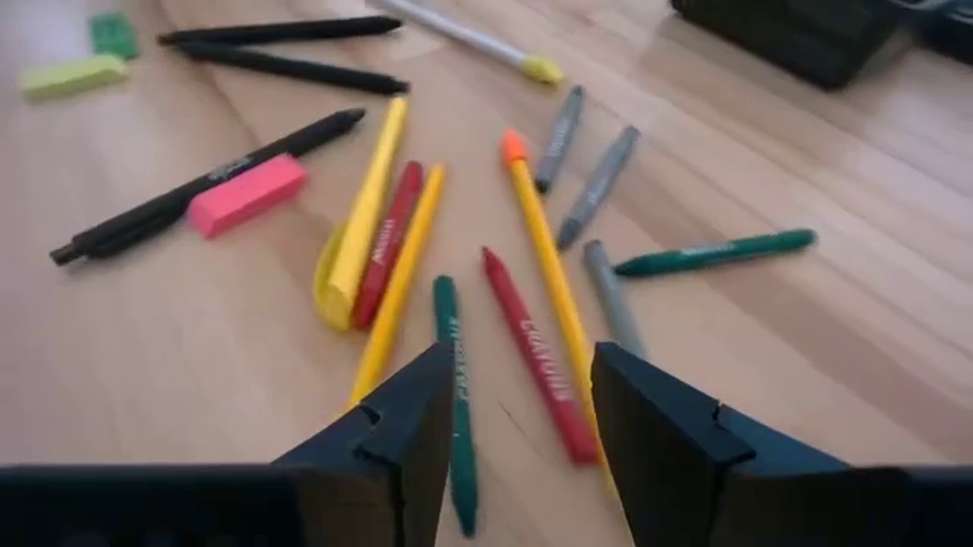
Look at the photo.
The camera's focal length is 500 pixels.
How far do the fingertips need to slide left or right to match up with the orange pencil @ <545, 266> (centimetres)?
1.3 to the right
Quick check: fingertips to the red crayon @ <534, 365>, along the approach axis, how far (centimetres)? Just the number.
5.0
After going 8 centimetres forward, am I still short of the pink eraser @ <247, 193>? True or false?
True
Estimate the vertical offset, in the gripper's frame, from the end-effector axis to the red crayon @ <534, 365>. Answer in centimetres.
3.1 down
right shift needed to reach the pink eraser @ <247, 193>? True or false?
False
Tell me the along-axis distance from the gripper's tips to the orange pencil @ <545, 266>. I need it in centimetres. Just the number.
8.6
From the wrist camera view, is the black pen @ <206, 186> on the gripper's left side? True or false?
True
